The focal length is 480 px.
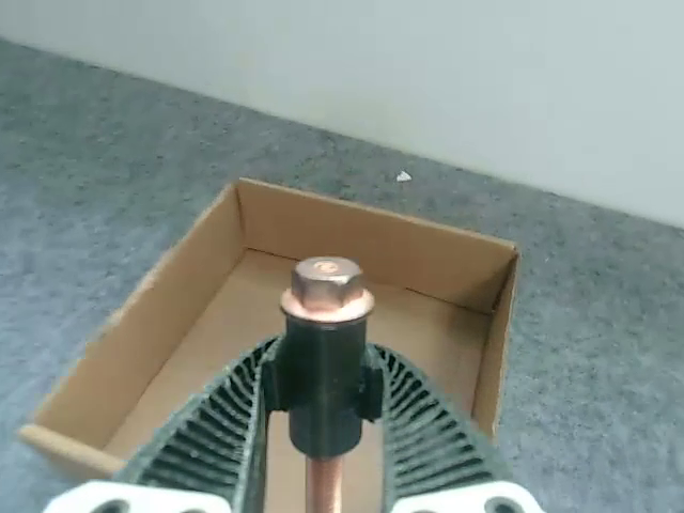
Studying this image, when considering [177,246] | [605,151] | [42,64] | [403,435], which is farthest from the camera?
[42,64]

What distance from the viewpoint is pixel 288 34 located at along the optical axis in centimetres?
35.2

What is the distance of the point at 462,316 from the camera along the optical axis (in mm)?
261

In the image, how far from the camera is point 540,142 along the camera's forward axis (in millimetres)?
324

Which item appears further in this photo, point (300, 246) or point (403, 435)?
point (300, 246)

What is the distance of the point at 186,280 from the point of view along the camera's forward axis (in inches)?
9.31

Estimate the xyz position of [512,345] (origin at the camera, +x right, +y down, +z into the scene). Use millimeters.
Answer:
(82, 46, 252)

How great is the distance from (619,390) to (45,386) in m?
0.275

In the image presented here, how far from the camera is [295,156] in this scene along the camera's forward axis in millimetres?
365

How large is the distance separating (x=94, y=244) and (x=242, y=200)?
0.343ft

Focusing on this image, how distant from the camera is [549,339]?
25.5 centimetres

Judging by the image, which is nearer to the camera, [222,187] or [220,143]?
[222,187]

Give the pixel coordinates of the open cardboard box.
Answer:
[375, 244]

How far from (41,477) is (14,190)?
0.215m

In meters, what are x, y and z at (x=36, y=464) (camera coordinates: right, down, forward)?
(-0.134, 0.088, 0.203)

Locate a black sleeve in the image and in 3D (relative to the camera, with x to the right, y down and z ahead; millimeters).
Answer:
(319, 400), at (-8, 33, 110)

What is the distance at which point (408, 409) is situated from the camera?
0.318 feet

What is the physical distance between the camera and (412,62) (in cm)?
32.6

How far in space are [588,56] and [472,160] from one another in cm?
10.0

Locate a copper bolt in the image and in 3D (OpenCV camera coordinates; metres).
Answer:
(328, 289), at (-0.005, 0.007, 0.098)
